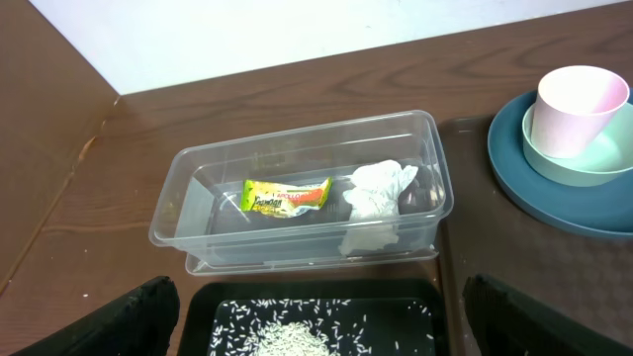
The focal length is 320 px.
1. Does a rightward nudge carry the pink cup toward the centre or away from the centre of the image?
away from the centre
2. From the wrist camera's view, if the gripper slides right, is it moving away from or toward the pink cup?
toward
